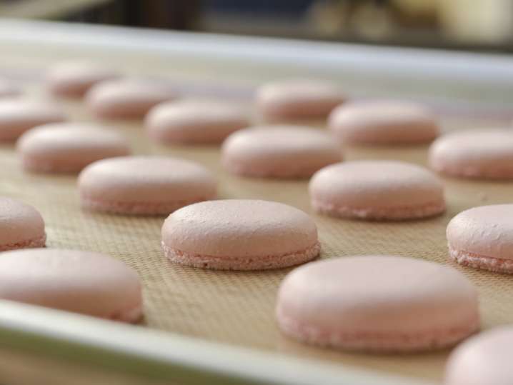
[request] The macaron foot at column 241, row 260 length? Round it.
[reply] That's around 4 centimetres.
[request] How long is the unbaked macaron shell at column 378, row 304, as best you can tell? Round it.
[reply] Somewhere around 4 centimetres.
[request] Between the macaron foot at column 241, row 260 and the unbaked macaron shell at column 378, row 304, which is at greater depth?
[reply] The macaron foot is farther.
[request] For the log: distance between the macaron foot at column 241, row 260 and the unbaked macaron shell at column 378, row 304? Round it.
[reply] They're about 6 centimetres apart.
